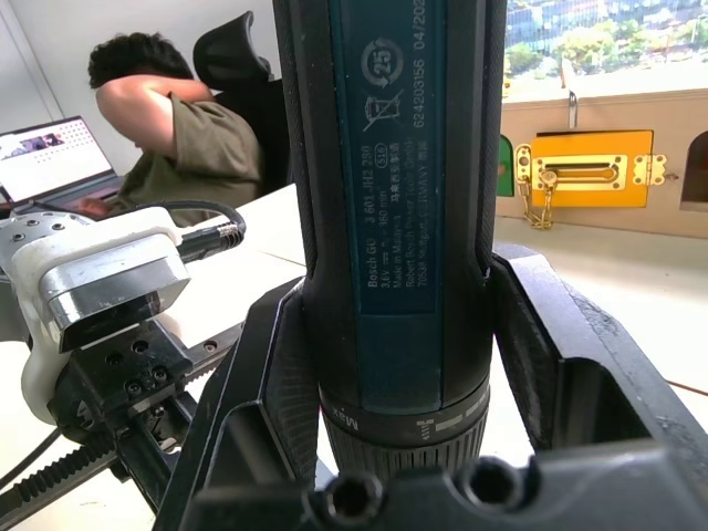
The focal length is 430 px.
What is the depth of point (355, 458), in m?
0.09
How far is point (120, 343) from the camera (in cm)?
17.1
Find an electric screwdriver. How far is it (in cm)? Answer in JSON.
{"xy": [392, 82], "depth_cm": 6.2}
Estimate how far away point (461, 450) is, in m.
0.09
